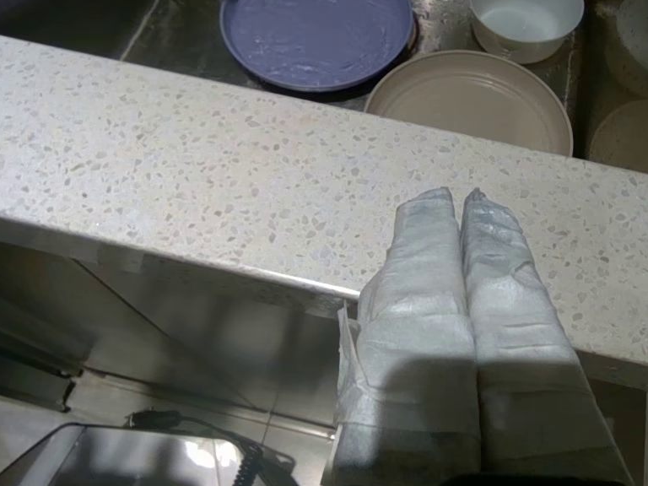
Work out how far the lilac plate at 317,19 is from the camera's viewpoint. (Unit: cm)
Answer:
58.0
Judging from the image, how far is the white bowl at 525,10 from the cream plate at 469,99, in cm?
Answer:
14.3
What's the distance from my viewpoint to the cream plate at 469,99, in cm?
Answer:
53.0
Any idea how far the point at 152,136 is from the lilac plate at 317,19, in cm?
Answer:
36.2
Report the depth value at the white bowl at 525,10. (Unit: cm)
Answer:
57.4
